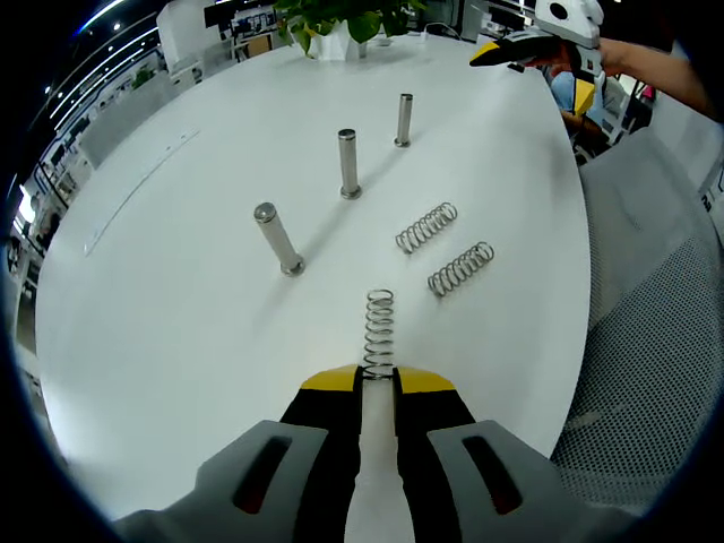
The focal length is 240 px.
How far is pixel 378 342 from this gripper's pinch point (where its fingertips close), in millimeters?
24

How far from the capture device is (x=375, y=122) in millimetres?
257

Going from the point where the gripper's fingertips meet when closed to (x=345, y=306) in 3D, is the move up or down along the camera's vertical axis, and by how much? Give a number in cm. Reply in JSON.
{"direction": "up", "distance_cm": 3.3}

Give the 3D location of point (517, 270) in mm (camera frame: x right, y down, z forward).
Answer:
(112, 5, 160)

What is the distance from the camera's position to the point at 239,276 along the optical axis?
0.156 metres

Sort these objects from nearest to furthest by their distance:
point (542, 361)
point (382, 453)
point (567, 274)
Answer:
1. point (382, 453)
2. point (542, 361)
3. point (567, 274)

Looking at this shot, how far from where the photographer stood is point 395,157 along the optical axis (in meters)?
0.220

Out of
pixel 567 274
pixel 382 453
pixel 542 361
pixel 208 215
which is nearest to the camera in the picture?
pixel 382 453

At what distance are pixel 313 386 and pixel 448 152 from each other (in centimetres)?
24.7

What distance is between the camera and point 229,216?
18.4 cm

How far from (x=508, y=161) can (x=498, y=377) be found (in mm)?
235

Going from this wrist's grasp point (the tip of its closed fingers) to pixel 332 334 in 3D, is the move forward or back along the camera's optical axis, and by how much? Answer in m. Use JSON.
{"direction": "forward", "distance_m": 0.023}

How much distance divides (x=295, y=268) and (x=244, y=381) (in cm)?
8.4

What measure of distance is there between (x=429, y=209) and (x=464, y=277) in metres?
0.064

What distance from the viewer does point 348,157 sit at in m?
0.158

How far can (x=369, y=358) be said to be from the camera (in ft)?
0.432

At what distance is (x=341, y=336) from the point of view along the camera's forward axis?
0.453ft

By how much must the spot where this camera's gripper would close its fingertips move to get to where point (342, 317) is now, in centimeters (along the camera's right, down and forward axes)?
(-2.1, -2.6, 2.8)

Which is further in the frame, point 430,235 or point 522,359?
point 430,235

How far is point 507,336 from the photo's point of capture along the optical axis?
0.446ft

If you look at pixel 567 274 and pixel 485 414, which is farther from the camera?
pixel 567 274

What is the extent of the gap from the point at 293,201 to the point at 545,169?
0.304 meters

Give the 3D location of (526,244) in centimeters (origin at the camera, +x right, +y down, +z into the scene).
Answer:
(13.1, -1.6, 17.2)

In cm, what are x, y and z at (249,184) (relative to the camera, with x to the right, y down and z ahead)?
(-11.9, -7.8, 20.3)

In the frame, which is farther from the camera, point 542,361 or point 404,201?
point 404,201

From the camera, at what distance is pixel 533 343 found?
0.435 ft

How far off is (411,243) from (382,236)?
0.069ft
